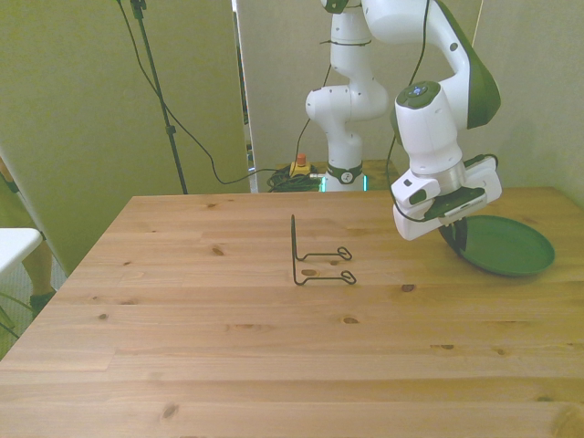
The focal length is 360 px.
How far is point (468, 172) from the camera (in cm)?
63.2
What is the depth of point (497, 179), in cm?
63.6
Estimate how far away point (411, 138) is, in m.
0.57
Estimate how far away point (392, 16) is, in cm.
66.7
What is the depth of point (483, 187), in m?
0.64
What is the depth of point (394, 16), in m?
0.67
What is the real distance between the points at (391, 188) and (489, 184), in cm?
17.1
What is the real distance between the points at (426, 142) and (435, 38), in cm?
25.0
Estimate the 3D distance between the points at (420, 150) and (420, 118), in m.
0.05
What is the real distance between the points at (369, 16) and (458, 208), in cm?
41.2
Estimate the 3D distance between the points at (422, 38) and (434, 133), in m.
0.26
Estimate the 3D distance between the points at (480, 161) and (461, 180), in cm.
6.8
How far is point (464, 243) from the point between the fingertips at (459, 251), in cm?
2.9
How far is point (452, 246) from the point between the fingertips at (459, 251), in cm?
3.4
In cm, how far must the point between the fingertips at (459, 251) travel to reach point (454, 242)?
4.0
